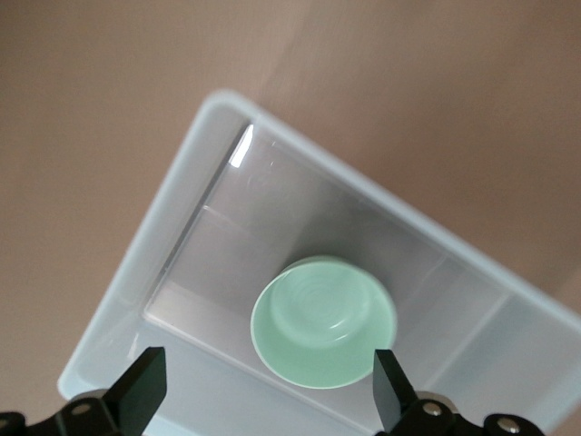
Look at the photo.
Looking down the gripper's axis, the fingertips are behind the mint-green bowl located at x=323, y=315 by 177 mm.
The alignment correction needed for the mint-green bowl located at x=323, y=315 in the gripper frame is 40 mm right and 45 mm down.
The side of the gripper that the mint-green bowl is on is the right.
